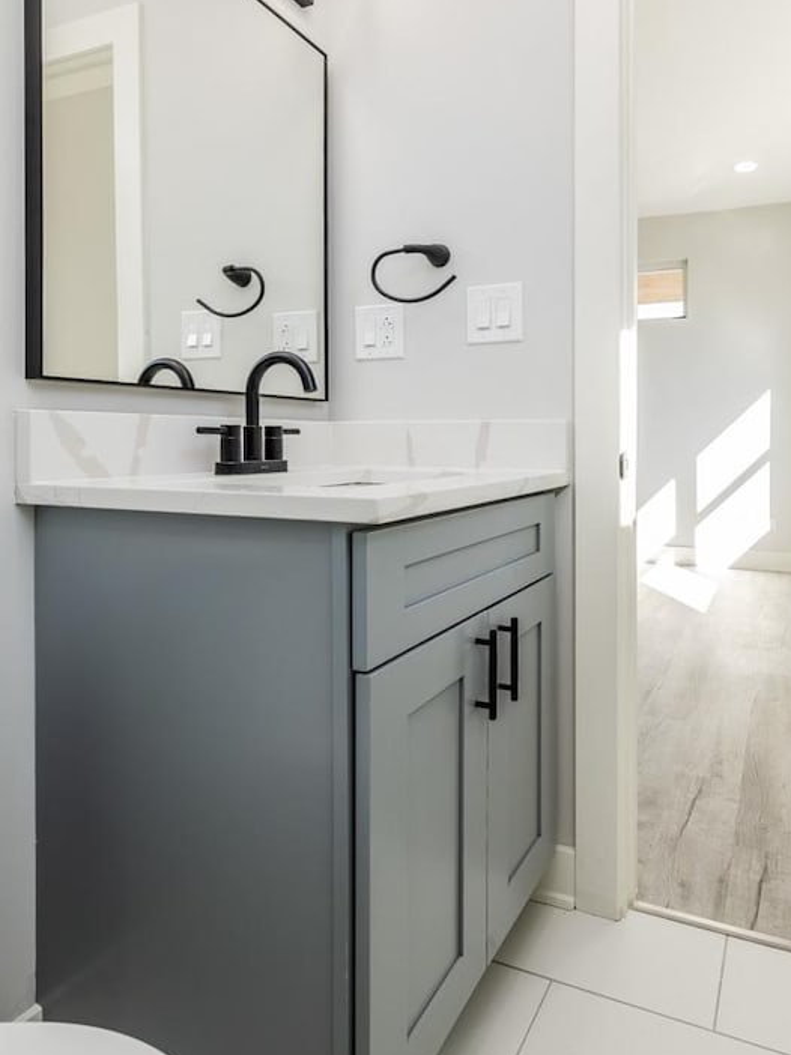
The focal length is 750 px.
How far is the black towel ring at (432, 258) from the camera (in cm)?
160.5
